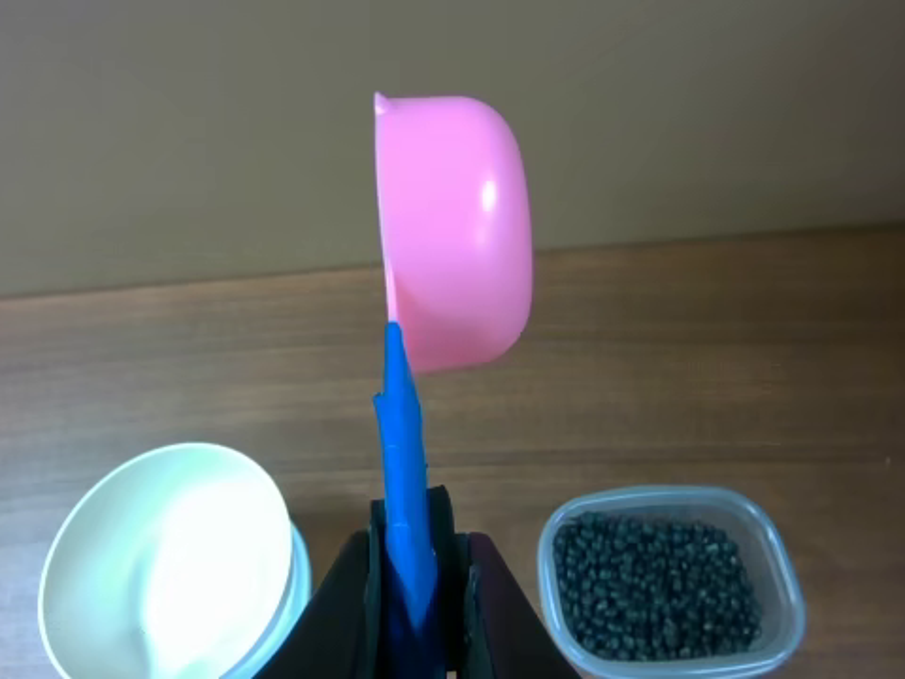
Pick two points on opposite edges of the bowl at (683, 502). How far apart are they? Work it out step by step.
Real span ≈ 16.3 cm
Opposite edges: (540, 582), (796, 582)
Apparent span = 796 − 540 = 256 px
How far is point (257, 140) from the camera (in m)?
0.527
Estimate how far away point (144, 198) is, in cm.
57.7
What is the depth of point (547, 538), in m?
0.419
